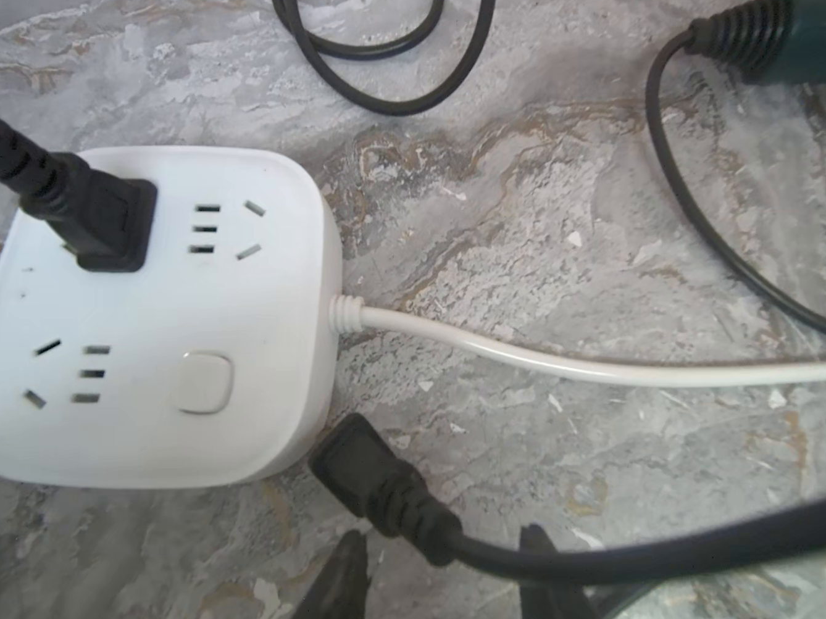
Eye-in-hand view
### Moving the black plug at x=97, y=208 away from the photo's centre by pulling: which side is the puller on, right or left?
left

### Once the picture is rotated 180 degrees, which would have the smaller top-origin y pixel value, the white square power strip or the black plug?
the white square power strip

